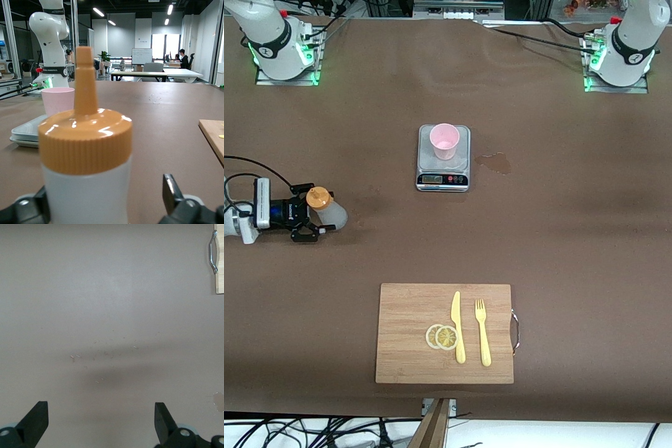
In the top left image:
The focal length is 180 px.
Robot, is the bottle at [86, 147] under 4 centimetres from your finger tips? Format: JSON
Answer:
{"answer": false}
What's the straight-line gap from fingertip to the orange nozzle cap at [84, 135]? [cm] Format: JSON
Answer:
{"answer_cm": 9.6}
